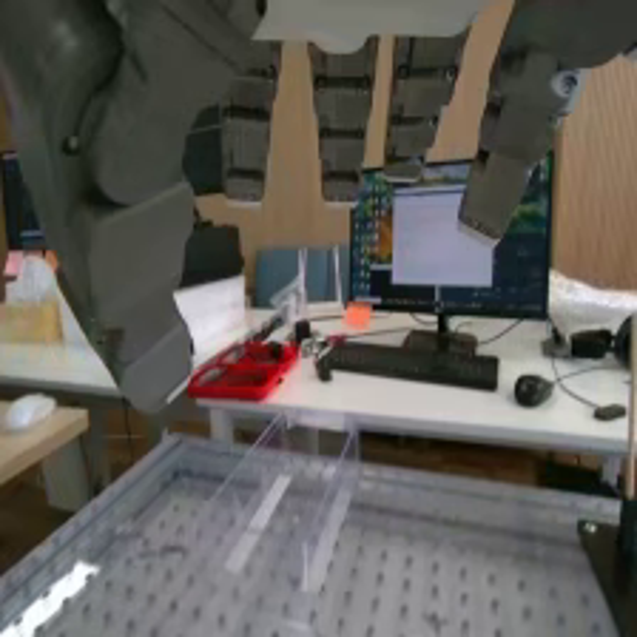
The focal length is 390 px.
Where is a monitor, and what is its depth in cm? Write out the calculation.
Pixel: (410, 251)
Edge pixels: (351, 237), (550, 237)
Apparent size = 550 − 351 = 199 px
Actual size ≈ 53.9 cm
Depth = focal length × actual size ÷ apparent size = 390 × 53.9 ÷ 199 = 105.6 cm
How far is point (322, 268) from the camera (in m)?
2.700
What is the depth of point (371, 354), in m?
1.069
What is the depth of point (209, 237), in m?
1.322
